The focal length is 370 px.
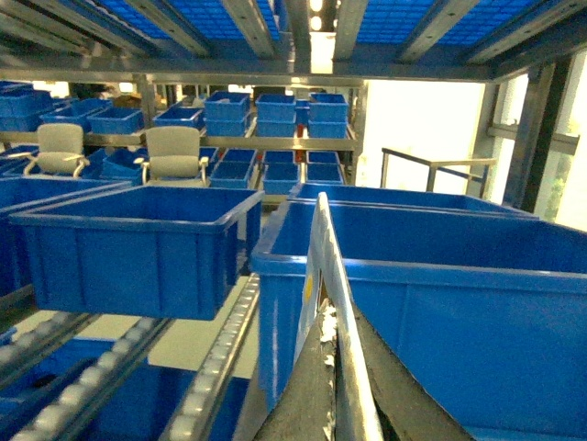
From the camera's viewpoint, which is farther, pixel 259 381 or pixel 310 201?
pixel 310 201

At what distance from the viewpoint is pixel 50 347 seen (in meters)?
0.57

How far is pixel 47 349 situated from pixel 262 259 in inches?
18.14

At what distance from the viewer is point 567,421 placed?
14.12 inches

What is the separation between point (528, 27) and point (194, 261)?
2.182ft

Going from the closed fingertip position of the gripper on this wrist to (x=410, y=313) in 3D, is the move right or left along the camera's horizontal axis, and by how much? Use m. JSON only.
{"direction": "right", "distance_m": 0.090}

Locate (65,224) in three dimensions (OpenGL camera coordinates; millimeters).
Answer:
(-373, 3, -574)

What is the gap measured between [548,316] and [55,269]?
0.69 metres

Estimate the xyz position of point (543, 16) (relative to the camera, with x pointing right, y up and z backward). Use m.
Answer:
(0.368, 0.322, -0.559)

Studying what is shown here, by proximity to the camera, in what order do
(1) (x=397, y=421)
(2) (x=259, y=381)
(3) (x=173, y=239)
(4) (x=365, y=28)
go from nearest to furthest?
(1) (x=397, y=421) → (2) (x=259, y=381) → (3) (x=173, y=239) → (4) (x=365, y=28)

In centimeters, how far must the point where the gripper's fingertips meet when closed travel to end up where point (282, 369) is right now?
28.2

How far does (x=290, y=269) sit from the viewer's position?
0.32 m

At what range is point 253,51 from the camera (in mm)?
838

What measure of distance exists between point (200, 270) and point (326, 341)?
546 millimetres

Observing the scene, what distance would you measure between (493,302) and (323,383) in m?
0.32

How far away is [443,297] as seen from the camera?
13.03 inches

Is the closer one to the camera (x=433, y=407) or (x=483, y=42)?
(x=433, y=407)

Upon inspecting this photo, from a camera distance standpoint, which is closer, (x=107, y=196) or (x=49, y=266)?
(x=49, y=266)

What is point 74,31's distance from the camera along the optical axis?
77.7cm

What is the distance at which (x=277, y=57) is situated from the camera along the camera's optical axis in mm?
834

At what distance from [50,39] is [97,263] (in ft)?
1.72

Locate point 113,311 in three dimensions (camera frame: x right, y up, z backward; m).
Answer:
(-0.322, -0.145, -0.621)

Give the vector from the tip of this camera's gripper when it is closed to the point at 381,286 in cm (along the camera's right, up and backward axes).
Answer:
(6.2, -3.1, -23.0)

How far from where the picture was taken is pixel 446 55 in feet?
2.67

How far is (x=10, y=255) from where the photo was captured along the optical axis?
63.8 centimetres

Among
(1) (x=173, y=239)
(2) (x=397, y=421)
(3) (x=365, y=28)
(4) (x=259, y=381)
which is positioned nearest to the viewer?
(2) (x=397, y=421)

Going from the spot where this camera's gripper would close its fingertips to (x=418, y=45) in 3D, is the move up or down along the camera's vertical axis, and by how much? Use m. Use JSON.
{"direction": "up", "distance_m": 0.375}
